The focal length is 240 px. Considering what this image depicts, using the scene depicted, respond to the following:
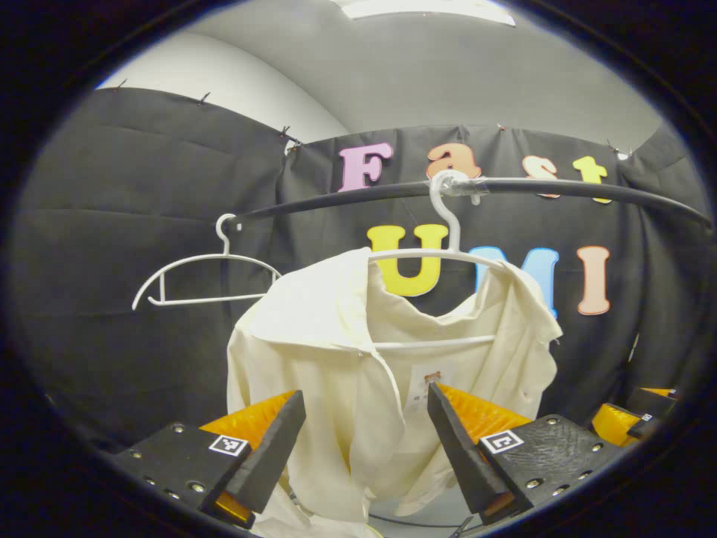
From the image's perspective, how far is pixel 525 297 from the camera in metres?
0.21

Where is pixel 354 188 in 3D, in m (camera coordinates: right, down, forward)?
(-0.020, -0.434, 1.078)

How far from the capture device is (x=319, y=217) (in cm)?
110.0

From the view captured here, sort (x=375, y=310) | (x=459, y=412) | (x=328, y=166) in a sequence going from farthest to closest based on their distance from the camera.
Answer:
(x=328, y=166)
(x=375, y=310)
(x=459, y=412)

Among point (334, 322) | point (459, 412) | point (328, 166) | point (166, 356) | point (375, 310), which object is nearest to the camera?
point (459, 412)

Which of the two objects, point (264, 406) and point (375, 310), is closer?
point (264, 406)

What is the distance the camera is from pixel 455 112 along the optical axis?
179.2cm

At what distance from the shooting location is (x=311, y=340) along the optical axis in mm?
137

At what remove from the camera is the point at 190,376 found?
759 mm

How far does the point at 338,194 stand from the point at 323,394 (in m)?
0.27

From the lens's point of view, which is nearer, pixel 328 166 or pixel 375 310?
pixel 375 310

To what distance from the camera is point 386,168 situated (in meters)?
1.03

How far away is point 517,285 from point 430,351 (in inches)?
4.98

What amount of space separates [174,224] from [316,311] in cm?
99.1

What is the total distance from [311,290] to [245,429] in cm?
11.5

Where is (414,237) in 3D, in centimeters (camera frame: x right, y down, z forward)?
(22.7, -14.6, 93.6)

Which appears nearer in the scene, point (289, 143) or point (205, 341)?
point (205, 341)

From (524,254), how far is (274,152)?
4.694 ft

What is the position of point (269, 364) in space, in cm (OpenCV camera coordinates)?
(-7.2, 8.8, 17.1)

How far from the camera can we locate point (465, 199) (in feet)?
2.86

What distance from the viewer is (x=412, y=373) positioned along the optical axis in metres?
0.23

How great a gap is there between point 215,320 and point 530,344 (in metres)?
1.10

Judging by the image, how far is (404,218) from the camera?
96.5 centimetres
